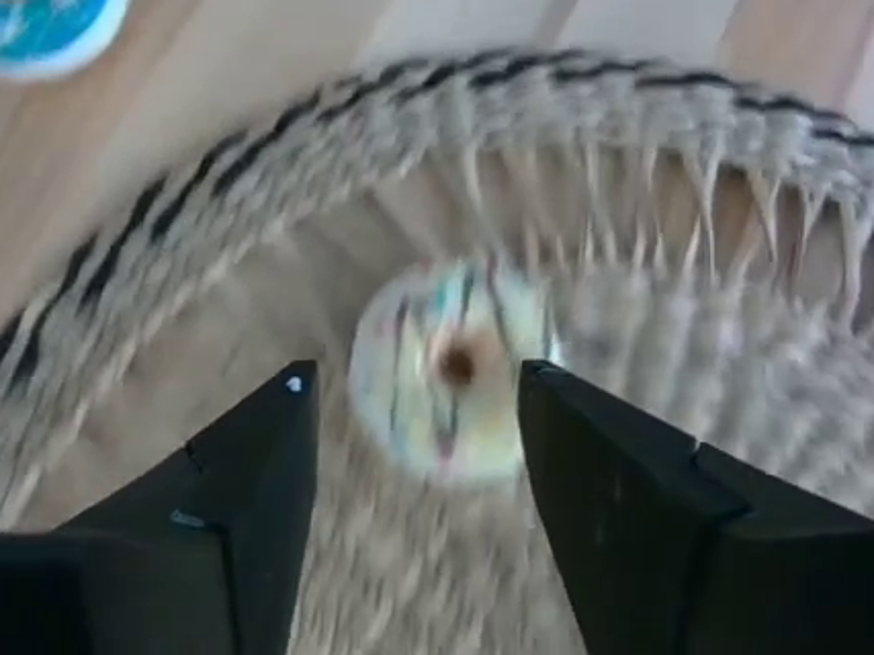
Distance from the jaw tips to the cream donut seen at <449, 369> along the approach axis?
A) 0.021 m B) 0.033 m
B) 0.033 m
